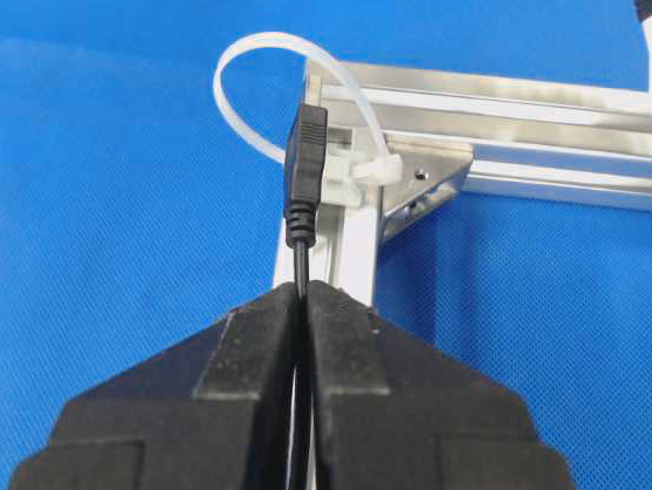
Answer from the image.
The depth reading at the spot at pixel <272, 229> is 10 in.
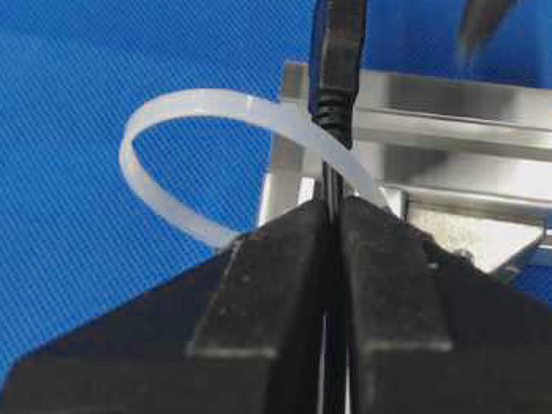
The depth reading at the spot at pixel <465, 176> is 8 in.
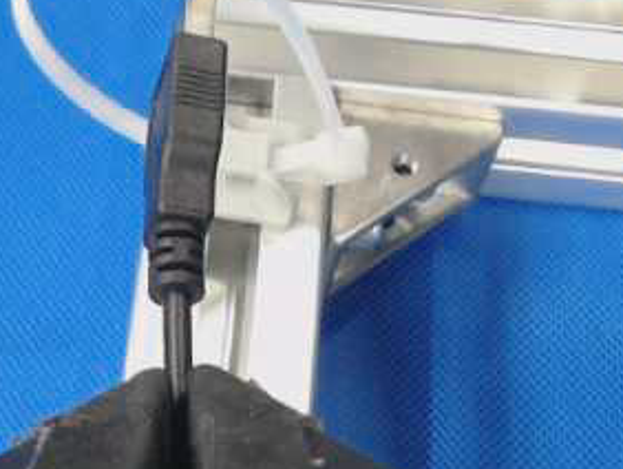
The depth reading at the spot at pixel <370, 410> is 10 in.
